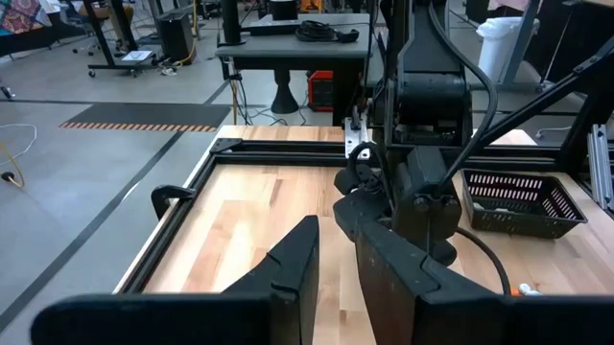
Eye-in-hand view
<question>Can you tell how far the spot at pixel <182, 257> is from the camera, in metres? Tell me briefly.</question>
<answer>The depth of the spot at pixel <182, 257> is 0.472 metres.</answer>
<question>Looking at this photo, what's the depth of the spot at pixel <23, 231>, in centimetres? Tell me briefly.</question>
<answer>Seen from the camera, the spot at pixel <23, 231> lies at a depth of 170.9 centimetres.</answer>
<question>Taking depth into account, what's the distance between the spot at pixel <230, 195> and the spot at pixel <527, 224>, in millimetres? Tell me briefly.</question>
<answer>Going straight from the spot at pixel <230, 195> to the spot at pixel <527, 224> covers 495 millimetres.</answer>
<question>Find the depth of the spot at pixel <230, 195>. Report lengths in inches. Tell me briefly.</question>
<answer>The depth of the spot at pixel <230, 195> is 23.1 inches.</answer>
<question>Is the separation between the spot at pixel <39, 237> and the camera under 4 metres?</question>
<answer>Yes</answer>
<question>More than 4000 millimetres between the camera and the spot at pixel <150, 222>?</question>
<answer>No</answer>
